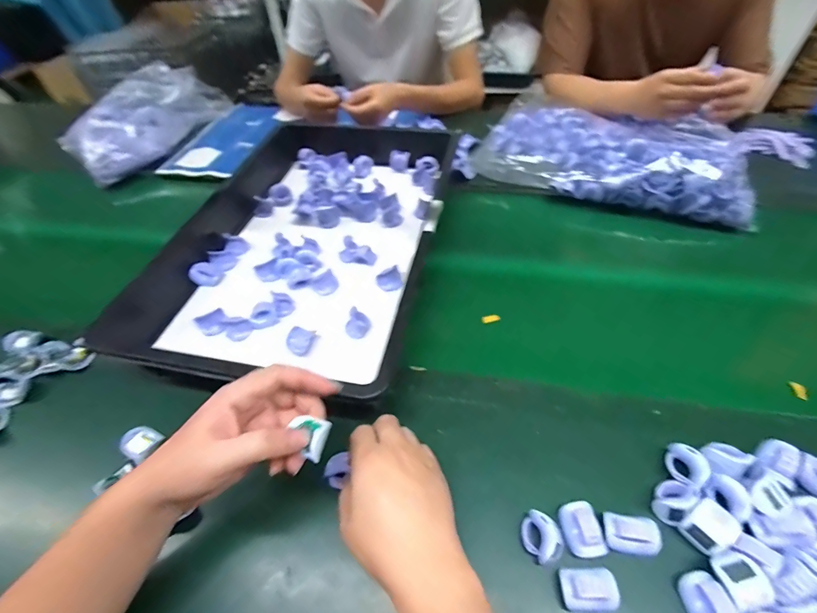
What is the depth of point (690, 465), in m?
0.36
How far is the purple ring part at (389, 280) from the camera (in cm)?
56.0
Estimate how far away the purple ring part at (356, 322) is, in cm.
50.7
